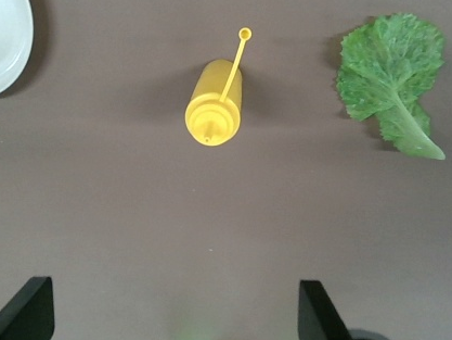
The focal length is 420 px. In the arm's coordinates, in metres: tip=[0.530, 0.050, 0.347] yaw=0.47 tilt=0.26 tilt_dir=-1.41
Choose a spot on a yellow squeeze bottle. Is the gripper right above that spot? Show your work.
Yellow squeeze bottle: pixel (212, 112)
Spot straight below the gripper: (211, 123)
Gap right in the picture ≈ 0.001 m
Gap up in the picture ≈ 0.008 m
Picture right, in the arm's axes = (cos(yaw), sin(yaw)) = (cos(0.47), sin(0.47)) = (0.892, 0.453)
Picture up, in the arm's axes = (-sin(yaw), cos(yaw)) = (-0.453, 0.892)
Move = gap right · picture right + gap up · picture up = 0.001 · (0.892, 0.453) + 0.008 · (-0.453, 0.892) = (-0.003, 0.008) m
New position = tip + move = (0.530, 0.050) + (-0.003, 0.008) = (0.527, 0.058) m
Length of the move = √((-0.003)² + 0.008²) = 0.009 m
Lined up (within 0.02 m)? 0.009 < 0.02, so yes
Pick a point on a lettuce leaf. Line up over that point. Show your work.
Lettuce leaf: pixel (394, 53)
Spot straight below the gripper: (211, 123)
Gap right in the picture ≈ 0.185 m
Gap up in the picture ≈ 0.036 m
Picture right, in the arm's axes = (cos(yaw), sin(yaw)) = (cos(0.47), sin(0.47)) = (0.892, 0.453)
Picture up, in the arm's axes = (-sin(yaw), cos(yaw)) = (-0.453, 0.892)
Move = gap right · picture right + gap up · picture up = 0.185 · (0.892, 0.453) + 0.036 · (-0.453, 0.892) = (0.149, 0.116) m
New position = tip + move = (0.530, 0.050) + (0.149, 0.116) = (0.679, 0.166) m
Length of the move = √(0.149² + 0.116²) = 0.189 m
Lined up to begin with (within 0.02 m)? 0.189 ≥ 0.02, so no
